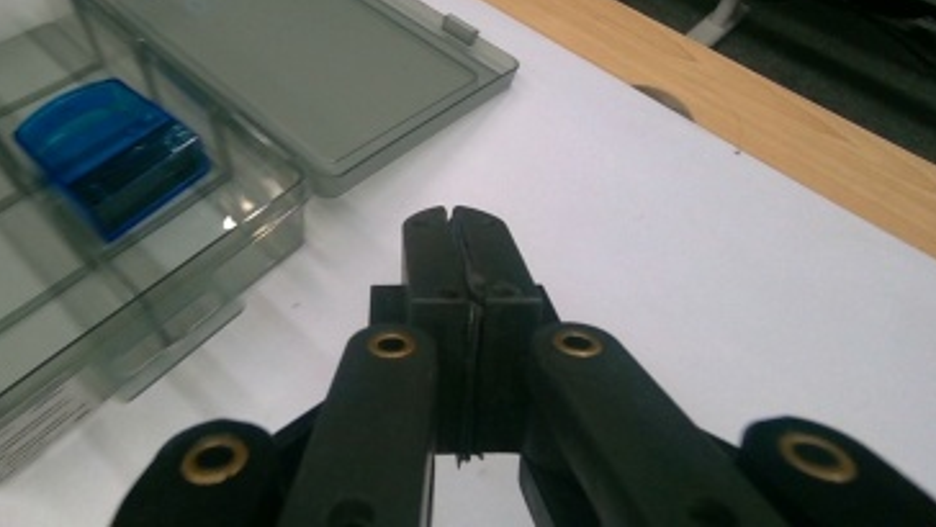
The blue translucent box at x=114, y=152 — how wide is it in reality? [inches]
1.9 in
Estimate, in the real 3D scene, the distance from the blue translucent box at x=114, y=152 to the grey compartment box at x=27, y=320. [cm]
6.7 cm
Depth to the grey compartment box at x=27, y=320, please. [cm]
19.3 cm
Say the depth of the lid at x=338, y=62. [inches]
11.2 in
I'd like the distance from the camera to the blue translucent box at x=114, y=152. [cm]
21.5 cm
